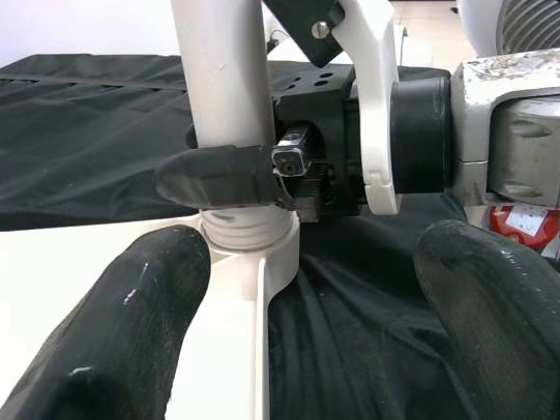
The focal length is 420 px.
**Question:** So is point (226, 106) further from the camera than 14 in, would you say?
**Answer:** no

**Question:** From where this photo was taken, how far away is point (227, 248)?
**Answer:** 8.8 in

**Question:** Determine the distance from point (49, 180) to point (226, 106).
**Answer:** 8.6 in

**Question:** Distance of point (345, 163) from camera < 4 in?
**Answer:** no

